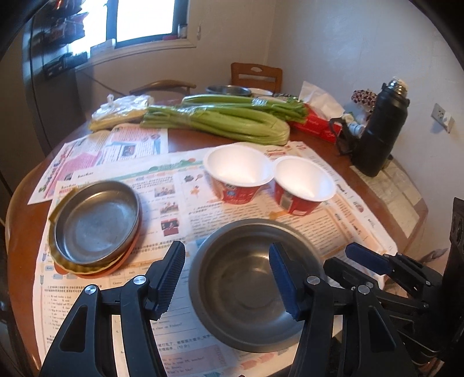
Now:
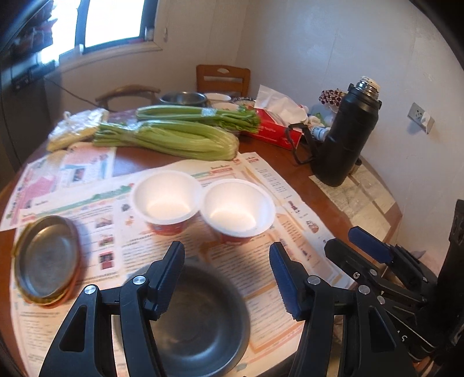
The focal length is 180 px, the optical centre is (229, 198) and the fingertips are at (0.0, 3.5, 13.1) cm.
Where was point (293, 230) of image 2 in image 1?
[344, 208]
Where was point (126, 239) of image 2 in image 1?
[193, 207]
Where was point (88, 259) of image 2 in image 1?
[148, 226]
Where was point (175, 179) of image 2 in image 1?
[242, 153]
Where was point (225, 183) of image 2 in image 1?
[290, 159]
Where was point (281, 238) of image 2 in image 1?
[336, 213]
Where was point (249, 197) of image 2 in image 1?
[310, 174]
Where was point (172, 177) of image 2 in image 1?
[240, 151]
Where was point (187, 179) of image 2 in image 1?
[255, 153]
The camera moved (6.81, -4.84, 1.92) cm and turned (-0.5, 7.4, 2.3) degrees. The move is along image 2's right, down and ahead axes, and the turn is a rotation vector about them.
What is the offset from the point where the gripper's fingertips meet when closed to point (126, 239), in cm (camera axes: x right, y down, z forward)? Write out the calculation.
Same point in image 1: (193, 207)
Lens distortion: too large to triangulate
Depth ≈ 23.3 cm
Right of the camera ≈ -15.4 cm
Down from the camera ≈ 6.2 cm
From the fingertips = (right, down, depth) - fingertips = (-15.4, 6.2, 23.3) - (0.0, 3.5, 13.1) = (-15.4, 2.7, 10.2) cm
Between the fingers? no
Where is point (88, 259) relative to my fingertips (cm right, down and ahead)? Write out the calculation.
Same point in image 1: (148, 226)
Lens distortion: too large to triangulate
Depth ≈ 19.6 cm
Right of the camera ≈ -21.0 cm
Down from the camera ≈ 9.2 cm
From the fingertips = (right, down, depth) - fingertips = (-21.0, 9.2, 19.6) - (0.0, 3.5, 13.1) = (-21.0, 5.7, 6.5) cm
Between the fingers? no
